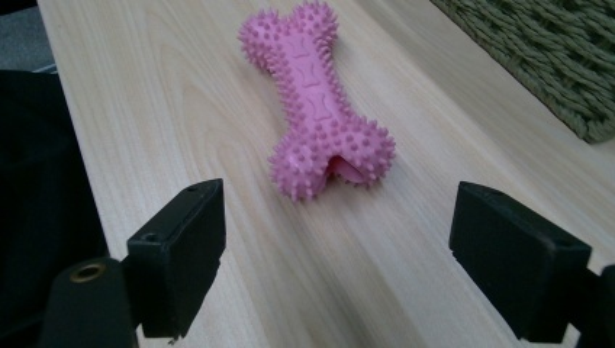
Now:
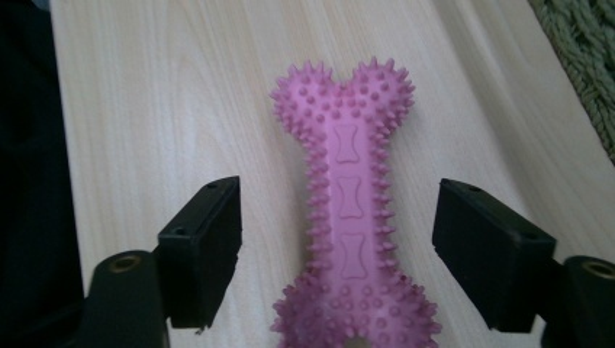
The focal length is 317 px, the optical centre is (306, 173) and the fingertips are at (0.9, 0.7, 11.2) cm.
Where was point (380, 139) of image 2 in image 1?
[321, 42]
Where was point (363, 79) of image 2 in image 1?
[300, 10]
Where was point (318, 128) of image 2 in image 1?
[275, 43]
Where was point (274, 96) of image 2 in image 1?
[241, 35]
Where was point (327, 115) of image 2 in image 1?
[280, 34]
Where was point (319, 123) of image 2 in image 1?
[276, 40]
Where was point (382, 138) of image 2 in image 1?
[321, 41]
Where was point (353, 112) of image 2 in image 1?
[298, 30]
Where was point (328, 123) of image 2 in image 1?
[282, 38]
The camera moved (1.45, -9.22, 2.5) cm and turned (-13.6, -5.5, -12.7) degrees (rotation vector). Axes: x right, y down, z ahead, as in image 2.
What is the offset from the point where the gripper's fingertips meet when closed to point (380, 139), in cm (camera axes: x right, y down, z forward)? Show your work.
Same point in image 1: (321, 42)
Lens distortion: small
With the camera's turn undone = (321, 42) rotated by (13.6, 5.5, 12.7) degrees = (398, -48)
Disparity in y = -48 - 139 = -187 px
Pixels from centre = -48 - 173 = -221 px
Depth = (focal length * move down - pixels from centre * move ahead) / disparity = (317 * (-9.22) - (-221) * 2.5) / (-187) = (-2922.74 - (-552.5)) / (-187) = -2370.24 / (-187) = 12.7 cm
Right of the camera = (x - centre x) * depth / focal length = (380 - 306) * 12.7 / 317 = 3.0 cm
Down from the camera = (y - centre y) * depth / focal length = (139 - 173) * 12.7 / 317 = -1.4 cm
From the fingertips = (right, down, depth) - fingertips = (3.0, -1.4, 12.7) - (0.9, 0.7, 11.2) = (2.1, -2.1, 1.5) cm
Is that point where the fingertips would close? no
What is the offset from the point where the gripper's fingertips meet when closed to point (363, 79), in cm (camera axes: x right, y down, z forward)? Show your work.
Same point in image 1: (300, 10)
Lens distortion: small
With the camera's turn undone = (300, 10) rotated by (13.6, 5.5, 12.7) degrees = (384, -95)
Disparity in y = -95 - 79 = -174 px
Pixels from centre = -95 - 173 = -268 px
Depth = (focal length * move down - pixels from centre * move ahead) / disparity = (317 * (-9.22) - (-268) * 2.5) / (-174) = (-2922.74 - (-670)) / (-174) = -2252.74 / (-174) = 12.9 cm
Right of the camera = (x - centre x) * depth / focal length = (363 - 306) * 12.9 / 317 = 2.3 cm
Down from the camera = (y - centre y) * depth / focal length = (79 - 173) * 12.9 / 317 = -3.8 cm
From the fingertips = (right, down, depth) - fingertips = (2.3, -3.8, 12.9) - (0.9, 0.7, 11.2) = (1.4, -4.5, 1.7) cm
Is that point where the fingertips would close? no
